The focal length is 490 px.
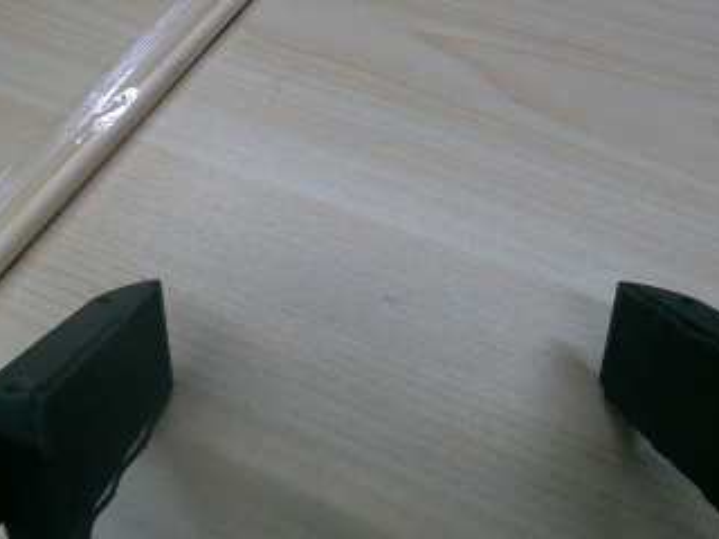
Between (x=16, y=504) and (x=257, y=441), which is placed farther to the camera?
(x=257, y=441)

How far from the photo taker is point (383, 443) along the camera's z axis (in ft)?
0.315

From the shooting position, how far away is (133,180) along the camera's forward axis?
0.124 metres

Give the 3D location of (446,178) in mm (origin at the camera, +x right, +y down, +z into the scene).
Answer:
(22, -23, 127)

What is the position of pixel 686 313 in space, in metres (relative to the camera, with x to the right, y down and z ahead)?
(0.048, 0.006, 0.073)

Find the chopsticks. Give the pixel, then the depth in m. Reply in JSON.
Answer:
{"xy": [79, 140], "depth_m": 0.129}

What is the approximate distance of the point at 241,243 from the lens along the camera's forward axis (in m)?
0.116

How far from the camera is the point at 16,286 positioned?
0.358ft

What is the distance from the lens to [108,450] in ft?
0.218

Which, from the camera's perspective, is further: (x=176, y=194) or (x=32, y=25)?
(x=32, y=25)

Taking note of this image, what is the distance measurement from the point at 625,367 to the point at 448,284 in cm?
4.0

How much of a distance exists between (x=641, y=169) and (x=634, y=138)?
11mm

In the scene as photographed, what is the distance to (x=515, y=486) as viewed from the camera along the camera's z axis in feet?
0.307

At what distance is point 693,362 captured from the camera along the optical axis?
2.76 inches

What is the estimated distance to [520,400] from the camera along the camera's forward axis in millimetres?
101

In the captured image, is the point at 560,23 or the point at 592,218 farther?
the point at 560,23

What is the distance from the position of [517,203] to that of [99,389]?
0.101 m

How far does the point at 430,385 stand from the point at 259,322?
0.039 meters
